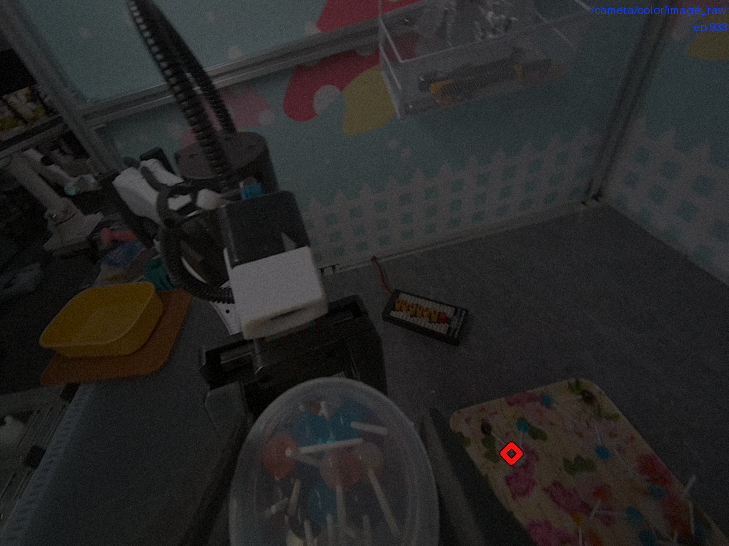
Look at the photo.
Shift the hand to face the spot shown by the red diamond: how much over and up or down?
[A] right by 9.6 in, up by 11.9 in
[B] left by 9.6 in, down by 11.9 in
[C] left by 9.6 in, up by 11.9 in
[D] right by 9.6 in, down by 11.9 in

D

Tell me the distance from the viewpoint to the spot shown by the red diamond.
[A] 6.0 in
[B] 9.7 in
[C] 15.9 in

C

